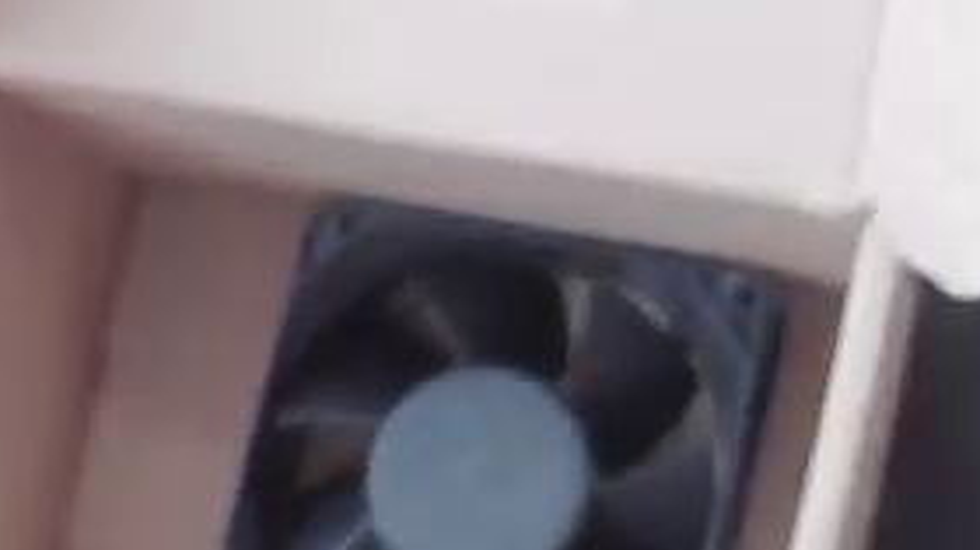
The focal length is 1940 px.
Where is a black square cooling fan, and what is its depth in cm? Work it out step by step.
Pixel: (491, 471)
Endpoints: (260, 410), (735, 529)
Span in the image = √((735 - 260)² + (529 - 410)²) = 490 px
Real span ≈ 9.4 cm
Depth = focal length × real span / span in the image = 1940 × 9.4 / 490 = 37.2 cm
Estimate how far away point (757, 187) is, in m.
0.29
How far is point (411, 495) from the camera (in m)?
0.36
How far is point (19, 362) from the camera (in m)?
0.37
